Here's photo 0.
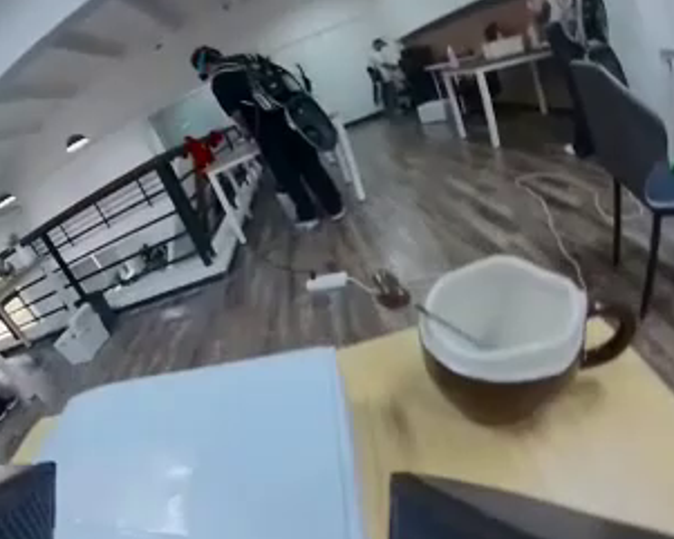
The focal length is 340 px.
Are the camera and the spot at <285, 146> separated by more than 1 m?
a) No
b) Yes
b
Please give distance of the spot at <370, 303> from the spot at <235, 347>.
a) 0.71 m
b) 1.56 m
a
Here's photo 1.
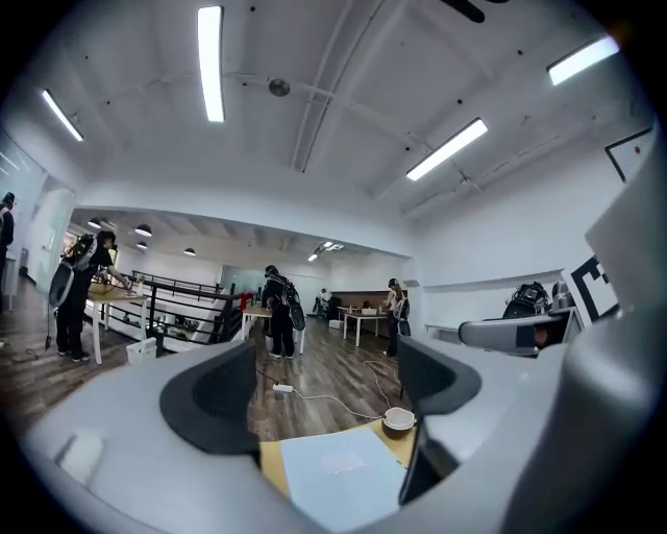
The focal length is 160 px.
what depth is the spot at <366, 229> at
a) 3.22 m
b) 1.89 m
a
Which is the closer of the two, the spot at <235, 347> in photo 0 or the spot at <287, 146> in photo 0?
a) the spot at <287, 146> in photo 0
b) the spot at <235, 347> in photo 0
b
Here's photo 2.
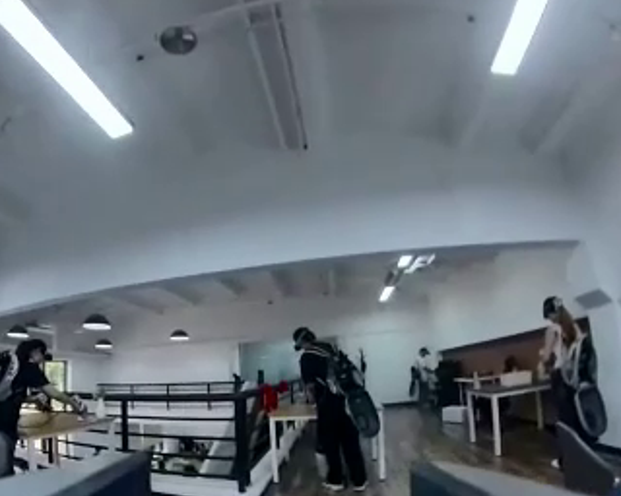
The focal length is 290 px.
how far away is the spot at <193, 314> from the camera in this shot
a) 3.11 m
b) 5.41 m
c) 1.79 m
b
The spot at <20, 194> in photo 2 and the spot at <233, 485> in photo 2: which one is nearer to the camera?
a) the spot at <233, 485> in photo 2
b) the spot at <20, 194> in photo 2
a
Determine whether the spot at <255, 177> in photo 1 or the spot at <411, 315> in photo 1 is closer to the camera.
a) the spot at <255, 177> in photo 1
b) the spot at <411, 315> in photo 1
a
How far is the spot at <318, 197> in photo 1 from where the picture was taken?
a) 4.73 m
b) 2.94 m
b
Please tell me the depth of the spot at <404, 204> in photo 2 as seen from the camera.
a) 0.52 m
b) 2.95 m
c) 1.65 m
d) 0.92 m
b
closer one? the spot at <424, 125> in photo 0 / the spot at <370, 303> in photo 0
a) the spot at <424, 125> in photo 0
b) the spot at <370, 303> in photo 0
b
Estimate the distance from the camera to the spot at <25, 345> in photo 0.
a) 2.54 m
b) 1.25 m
a
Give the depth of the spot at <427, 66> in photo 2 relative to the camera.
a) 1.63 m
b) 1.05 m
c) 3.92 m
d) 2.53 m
d
